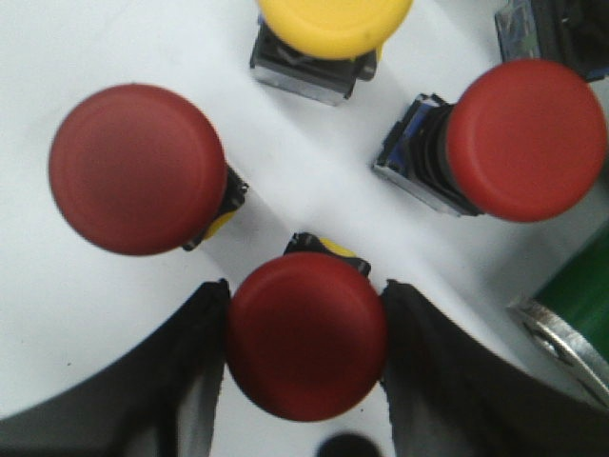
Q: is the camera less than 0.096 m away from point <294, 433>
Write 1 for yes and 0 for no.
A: 0
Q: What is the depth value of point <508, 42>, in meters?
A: ~0.178 m
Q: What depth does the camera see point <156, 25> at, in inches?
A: ~6.9 in
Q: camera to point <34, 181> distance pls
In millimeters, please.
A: ~173 mm
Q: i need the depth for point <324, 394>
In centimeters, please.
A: ~10.7 cm
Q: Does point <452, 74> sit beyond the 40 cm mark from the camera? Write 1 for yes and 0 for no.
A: 0
